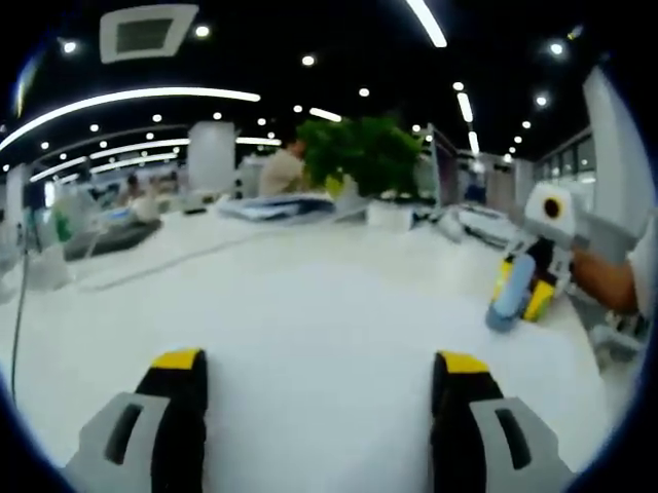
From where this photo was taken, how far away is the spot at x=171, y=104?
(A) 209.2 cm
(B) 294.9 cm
(B) 294.9 cm

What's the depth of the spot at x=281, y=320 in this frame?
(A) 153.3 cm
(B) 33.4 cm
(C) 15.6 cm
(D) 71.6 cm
(C) 15.6 cm

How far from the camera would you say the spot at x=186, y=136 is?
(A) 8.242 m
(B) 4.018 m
(B) 4.018 m

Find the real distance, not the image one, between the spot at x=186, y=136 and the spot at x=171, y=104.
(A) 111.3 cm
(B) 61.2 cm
(A) 111.3 cm

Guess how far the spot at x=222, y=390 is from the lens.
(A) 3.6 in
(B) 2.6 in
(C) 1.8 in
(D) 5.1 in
(A) 3.6 in

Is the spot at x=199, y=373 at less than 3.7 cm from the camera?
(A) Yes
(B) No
(B) No

